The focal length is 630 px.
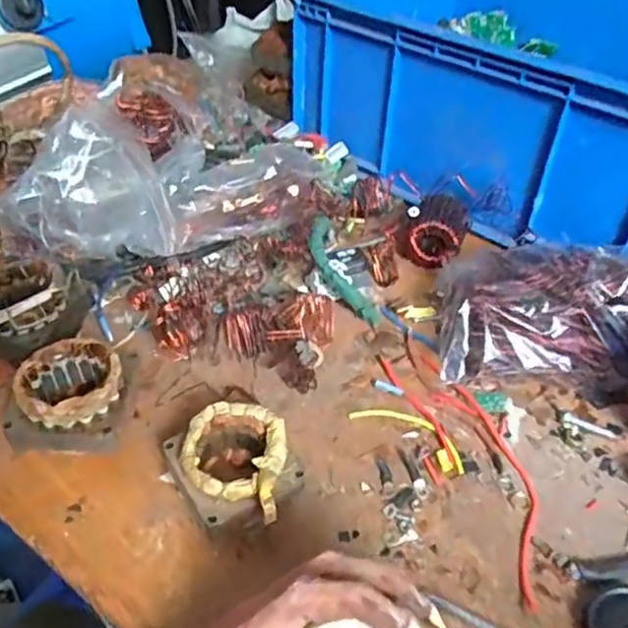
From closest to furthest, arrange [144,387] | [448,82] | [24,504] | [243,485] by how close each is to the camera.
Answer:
1. [243,485]
2. [24,504]
3. [144,387]
4. [448,82]

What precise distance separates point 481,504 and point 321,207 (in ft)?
1.03

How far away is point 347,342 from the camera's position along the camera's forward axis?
0.55m

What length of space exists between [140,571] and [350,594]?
0.616ft

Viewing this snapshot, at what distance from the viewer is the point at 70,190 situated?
54.4 centimetres

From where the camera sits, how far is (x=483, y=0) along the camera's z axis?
0.85 metres

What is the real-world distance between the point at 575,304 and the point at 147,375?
0.35m

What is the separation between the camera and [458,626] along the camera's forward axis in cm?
37.4

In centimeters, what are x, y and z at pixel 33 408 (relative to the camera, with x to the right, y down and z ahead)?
(-19.1, 6.5, 42.7)

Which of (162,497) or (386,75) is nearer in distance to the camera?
(162,497)

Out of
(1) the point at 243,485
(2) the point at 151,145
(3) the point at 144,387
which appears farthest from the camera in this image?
(2) the point at 151,145

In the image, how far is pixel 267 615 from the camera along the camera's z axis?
0.27 metres

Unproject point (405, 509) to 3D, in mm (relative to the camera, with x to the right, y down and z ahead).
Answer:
(63, 134, 432)

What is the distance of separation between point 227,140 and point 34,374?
1.425ft

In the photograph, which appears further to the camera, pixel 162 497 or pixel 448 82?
pixel 448 82

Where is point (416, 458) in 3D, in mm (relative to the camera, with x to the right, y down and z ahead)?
(76, 106, 463)

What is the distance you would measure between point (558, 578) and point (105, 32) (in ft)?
3.49

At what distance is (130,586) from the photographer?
15.51 inches

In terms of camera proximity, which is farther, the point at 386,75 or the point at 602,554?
the point at 386,75

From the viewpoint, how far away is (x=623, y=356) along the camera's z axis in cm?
51.1

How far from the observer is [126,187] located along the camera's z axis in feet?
1.91

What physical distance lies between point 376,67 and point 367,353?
0.33 meters

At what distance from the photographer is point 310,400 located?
1.659 feet
